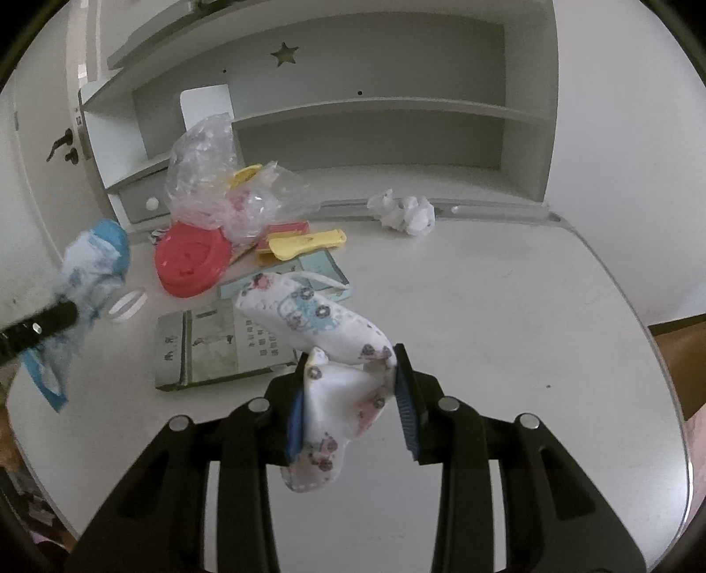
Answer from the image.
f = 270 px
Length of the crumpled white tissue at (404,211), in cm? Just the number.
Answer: 6.9
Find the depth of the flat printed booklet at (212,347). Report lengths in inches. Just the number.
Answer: 6.1
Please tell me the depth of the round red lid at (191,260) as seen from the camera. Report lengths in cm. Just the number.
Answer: 20.9
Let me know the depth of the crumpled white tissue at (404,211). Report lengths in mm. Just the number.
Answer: 236
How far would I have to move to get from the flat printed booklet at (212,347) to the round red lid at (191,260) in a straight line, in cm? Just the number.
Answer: 9.8
